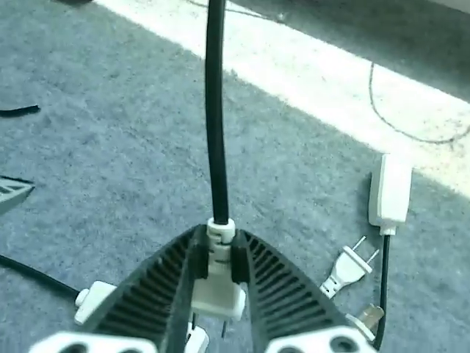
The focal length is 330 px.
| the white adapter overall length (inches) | 2.2 |
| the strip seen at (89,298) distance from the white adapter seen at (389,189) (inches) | 8.2 |
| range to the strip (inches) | 8.1 |
